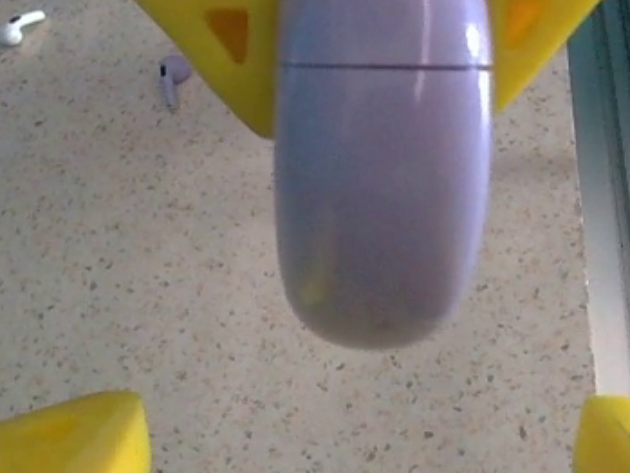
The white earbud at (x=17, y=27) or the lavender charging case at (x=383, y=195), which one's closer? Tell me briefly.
I'd say the lavender charging case.

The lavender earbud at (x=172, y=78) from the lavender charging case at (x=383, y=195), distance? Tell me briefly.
It's about 13.8 in.

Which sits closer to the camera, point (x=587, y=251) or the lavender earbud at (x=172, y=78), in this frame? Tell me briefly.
Point (x=587, y=251), by the look of it.

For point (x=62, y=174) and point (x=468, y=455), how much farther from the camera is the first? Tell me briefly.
Looks like 3.4 in.

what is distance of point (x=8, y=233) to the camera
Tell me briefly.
I'd say 14.1 in.

